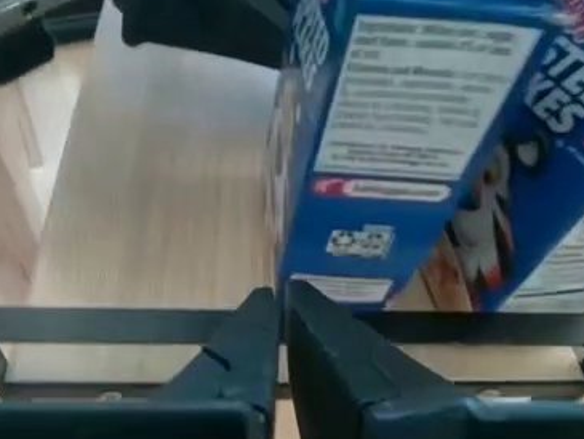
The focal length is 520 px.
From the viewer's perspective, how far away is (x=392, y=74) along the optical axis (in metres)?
0.106

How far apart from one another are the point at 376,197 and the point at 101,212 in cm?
12.2

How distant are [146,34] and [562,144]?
0.151m

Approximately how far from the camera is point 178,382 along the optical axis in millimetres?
64

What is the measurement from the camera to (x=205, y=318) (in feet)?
0.476

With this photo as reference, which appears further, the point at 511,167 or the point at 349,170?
the point at 511,167

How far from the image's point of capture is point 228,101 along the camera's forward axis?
0.865 feet

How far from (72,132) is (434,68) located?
18.2 cm

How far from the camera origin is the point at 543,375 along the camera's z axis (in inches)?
7.47

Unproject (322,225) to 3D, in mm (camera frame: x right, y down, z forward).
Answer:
(8, 1, 140)

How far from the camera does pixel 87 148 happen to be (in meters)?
0.227

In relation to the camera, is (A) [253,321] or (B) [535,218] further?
(B) [535,218]

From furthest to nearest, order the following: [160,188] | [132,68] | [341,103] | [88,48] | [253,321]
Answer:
[88,48] → [132,68] → [160,188] → [341,103] → [253,321]

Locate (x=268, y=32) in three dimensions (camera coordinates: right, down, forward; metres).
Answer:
(-0.009, -0.069, 0.191)

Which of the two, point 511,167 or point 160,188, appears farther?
point 160,188

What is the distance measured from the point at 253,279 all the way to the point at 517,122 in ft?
0.332

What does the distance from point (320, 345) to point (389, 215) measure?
67mm

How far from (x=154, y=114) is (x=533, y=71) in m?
0.183

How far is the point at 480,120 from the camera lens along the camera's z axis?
11.6 cm

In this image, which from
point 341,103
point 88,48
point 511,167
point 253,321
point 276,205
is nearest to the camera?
point 253,321

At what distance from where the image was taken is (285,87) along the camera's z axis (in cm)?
16.4

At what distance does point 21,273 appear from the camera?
34.0 cm

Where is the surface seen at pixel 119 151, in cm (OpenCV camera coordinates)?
(-7.8, -3.1, 22.9)
